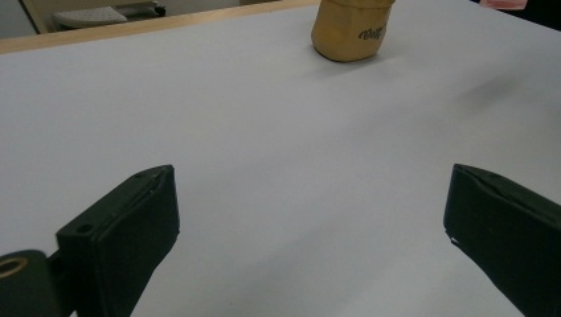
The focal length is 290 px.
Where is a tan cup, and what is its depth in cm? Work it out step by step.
Position in the image: (351, 21)
Endpoints: (312, 31), (385, 31)
Apparent size = 385 − 312 = 73 px
Actual size ≈ 8.2 cm
Depth = focal length × actual size ÷ apparent size = 290 × 8.2 ÷ 73 = 32.6 cm
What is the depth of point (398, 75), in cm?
31.9
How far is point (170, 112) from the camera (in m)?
0.243
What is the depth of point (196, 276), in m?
0.149
